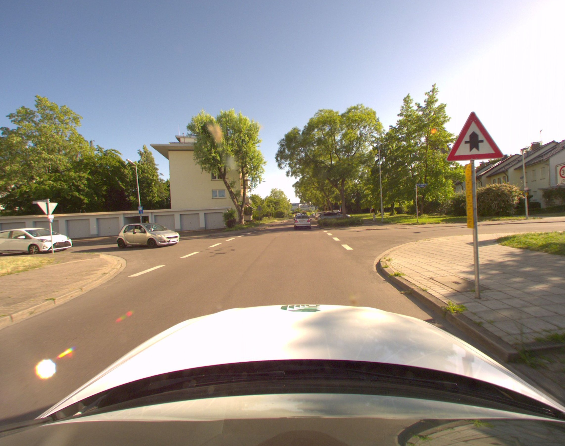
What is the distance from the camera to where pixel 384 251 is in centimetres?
886

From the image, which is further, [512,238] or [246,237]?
[246,237]

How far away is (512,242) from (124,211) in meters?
42.2

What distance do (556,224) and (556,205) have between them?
1457 centimetres

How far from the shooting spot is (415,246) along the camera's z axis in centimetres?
917

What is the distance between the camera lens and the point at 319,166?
26599mm

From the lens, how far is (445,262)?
5949 mm

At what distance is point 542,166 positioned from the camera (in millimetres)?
27657

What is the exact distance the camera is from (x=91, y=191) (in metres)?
32.4

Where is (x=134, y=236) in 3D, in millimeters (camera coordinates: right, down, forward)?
(-8570, 751, 14588)

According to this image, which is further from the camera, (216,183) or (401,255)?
(216,183)

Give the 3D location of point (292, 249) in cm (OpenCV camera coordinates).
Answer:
(48, 113, 1053)

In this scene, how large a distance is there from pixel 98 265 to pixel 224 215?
22.8 m

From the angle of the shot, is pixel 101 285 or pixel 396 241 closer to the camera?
pixel 101 285

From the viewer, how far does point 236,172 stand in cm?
3792

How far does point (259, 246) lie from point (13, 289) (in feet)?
25.9

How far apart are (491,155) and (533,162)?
130 ft

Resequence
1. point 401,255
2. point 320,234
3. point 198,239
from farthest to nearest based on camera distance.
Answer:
1. point 198,239
2. point 320,234
3. point 401,255

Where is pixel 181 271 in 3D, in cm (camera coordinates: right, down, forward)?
(-300, 141, 743)

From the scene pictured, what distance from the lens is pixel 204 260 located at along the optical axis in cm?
905

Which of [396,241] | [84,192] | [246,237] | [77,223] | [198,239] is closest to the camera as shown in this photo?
[396,241]

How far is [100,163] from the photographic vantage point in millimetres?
33248

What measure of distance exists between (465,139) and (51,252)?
58.6 ft
